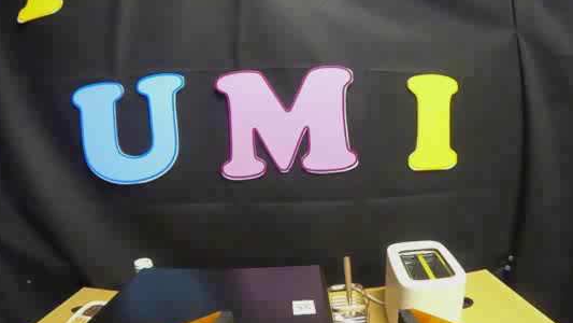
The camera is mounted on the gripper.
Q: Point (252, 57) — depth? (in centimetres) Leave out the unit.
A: 89.4
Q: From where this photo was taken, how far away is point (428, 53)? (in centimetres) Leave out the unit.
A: 92.0
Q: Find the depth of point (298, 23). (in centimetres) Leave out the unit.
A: 89.3
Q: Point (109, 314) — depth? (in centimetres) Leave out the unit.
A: 40.1
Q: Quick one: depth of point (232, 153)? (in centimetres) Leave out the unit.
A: 90.8
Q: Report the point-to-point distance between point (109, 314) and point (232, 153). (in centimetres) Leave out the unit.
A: 58.2
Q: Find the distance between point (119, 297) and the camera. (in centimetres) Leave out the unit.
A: 45.9
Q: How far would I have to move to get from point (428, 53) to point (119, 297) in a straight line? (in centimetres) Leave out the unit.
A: 100.7
